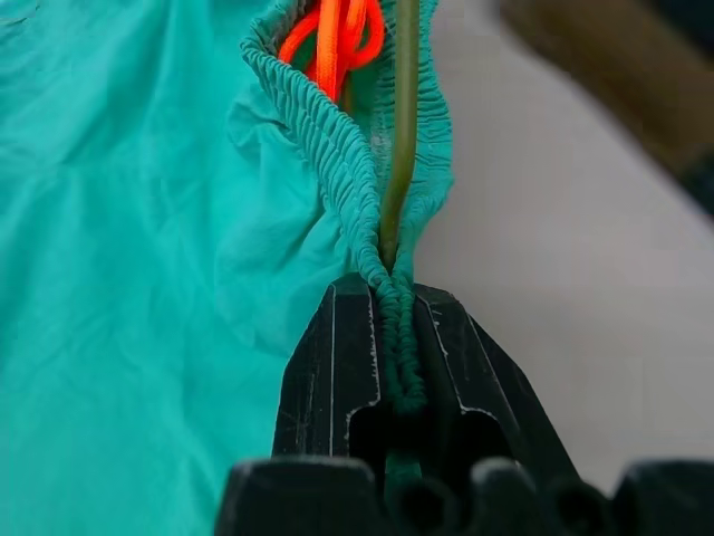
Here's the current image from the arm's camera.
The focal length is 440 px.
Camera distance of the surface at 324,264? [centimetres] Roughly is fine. Somewhere near 12cm.
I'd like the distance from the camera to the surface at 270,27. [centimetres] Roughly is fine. Approximately 13cm.
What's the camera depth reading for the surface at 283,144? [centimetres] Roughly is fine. 14cm or so.
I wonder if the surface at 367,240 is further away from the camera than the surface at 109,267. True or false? False.
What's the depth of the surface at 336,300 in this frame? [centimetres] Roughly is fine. Estimated at 7cm.
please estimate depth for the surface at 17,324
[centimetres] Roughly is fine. I'd estimate 18cm.
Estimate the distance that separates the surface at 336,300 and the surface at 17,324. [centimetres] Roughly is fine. 18cm
